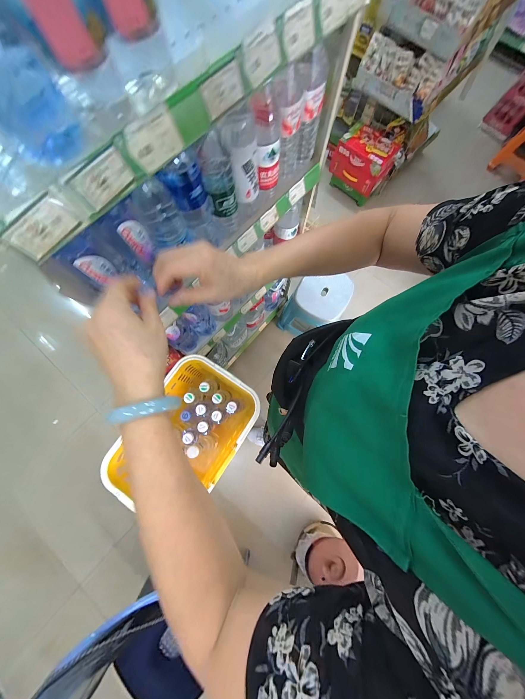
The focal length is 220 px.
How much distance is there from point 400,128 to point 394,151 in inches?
7.16

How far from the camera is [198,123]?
315 millimetres

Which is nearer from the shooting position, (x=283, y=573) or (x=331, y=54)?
(x=331, y=54)

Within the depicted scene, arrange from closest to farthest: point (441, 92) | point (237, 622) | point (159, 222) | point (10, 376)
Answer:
1. point (237, 622)
2. point (159, 222)
3. point (441, 92)
4. point (10, 376)

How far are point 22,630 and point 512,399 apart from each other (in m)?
1.99

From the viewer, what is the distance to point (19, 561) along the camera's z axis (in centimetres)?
115.0

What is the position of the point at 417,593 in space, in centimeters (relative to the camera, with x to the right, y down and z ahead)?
(9.2, 14.5, 13.3)

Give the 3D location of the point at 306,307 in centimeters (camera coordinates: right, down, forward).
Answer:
(21.6, -20.3, 108.9)

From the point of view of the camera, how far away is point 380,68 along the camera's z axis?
113.4 centimetres

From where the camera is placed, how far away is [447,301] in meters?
0.18

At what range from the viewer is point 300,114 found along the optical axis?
1.433 feet

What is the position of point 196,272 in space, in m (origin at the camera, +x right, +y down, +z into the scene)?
(-0.075, -0.088, 0.257)

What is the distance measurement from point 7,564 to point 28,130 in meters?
1.94

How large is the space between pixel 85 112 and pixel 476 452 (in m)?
0.44

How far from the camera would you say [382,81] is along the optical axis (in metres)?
1.16

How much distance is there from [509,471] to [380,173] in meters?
1.90

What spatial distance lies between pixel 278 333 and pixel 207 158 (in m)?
1.15

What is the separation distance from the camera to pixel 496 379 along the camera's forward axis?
0.513 ft

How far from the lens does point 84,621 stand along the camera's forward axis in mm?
1003

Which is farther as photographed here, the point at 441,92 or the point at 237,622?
the point at 441,92

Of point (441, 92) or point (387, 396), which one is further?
point (441, 92)

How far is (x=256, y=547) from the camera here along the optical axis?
1170 mm

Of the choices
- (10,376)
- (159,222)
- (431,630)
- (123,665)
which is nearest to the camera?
(431,630)
